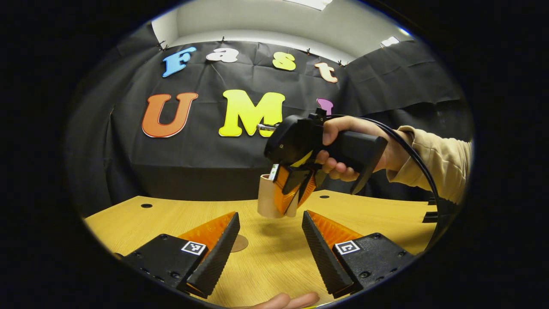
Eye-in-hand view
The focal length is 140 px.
### If you measured from the camera, would the coaster at pixel [239, 243] or the point at [211, 73] be closer?
coaster at pixel [239, 243]

### How far is the coaster at pixel [239, 243] away from the point at [301, 214], in cm? Number only.
24.9

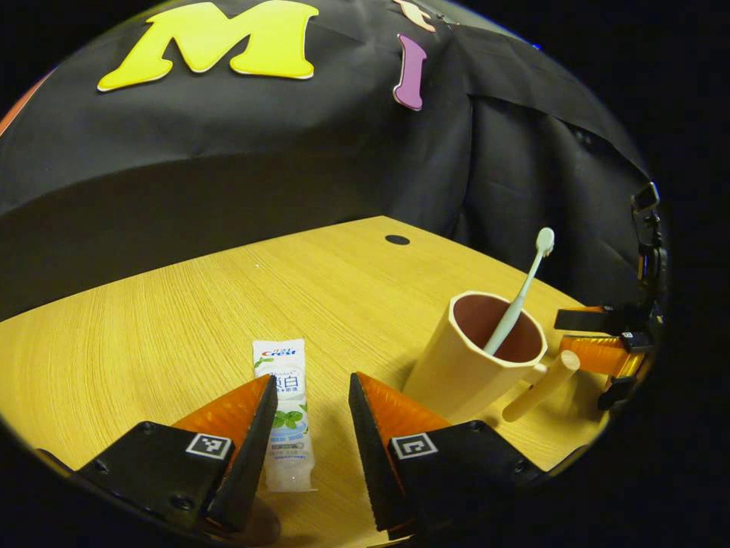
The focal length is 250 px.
### If you measured from the camera, would the beige handled cup at pixel [468, 365] or the point at [458, 301] be closer?
beige handled cup at pixel [468, 365]

### How far is the wooden desktop at pixel [153, 327] away from the beige handled cup at pixel [468, 365], in cm? Number only.
29.0

